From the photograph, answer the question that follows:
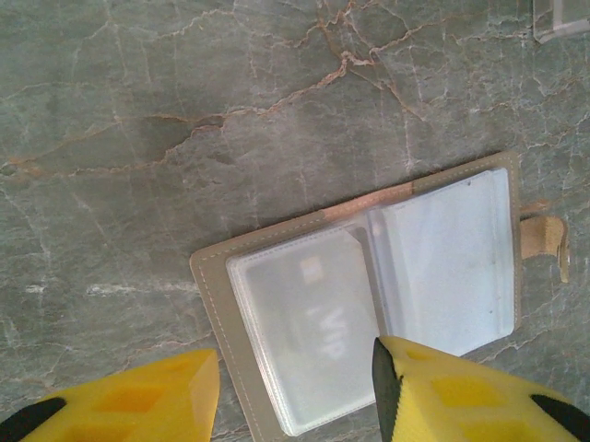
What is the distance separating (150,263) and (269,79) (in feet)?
0.279

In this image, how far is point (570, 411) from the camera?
5.8 cm

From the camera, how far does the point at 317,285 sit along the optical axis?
0.161 metres

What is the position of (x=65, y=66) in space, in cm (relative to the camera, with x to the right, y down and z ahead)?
(-7.4, -5.1, 11.9)

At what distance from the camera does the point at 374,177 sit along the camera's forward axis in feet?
0.525

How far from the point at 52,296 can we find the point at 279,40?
12.9cm

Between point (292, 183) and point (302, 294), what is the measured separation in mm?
49

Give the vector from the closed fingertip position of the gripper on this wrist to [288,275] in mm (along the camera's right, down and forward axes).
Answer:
(-2, -11, 63)

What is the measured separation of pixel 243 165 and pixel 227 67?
3.6 cm

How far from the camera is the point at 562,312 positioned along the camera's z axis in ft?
0.713

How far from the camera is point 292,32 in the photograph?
136 millimetres

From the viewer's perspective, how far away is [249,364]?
166mm

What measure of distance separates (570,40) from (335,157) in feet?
0.423

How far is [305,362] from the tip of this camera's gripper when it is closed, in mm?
85

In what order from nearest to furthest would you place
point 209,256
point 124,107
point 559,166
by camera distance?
point 124,107
point 209,256
point 559,166

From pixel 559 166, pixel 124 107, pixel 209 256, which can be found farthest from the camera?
pixel 559 166

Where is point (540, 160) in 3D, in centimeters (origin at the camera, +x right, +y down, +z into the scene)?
(12.8, -3.1, 18.3)

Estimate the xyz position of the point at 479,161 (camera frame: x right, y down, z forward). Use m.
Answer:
(0.090, -0.029, 0.172)

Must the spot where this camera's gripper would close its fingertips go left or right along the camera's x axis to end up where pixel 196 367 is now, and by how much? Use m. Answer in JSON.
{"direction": "left", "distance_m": 0.021}

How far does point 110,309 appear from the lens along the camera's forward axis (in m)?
0.143

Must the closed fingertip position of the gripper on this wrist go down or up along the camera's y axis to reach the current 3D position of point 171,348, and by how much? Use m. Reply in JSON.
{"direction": "down", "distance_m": 0.019}

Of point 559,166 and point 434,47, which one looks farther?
point 559,166

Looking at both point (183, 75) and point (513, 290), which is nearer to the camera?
point (183, 75)

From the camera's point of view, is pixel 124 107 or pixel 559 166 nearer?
pixel 124 107

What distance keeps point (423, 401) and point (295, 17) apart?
131 millimetres

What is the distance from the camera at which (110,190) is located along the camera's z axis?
0.132 m

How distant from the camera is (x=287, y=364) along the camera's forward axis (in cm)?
16.9
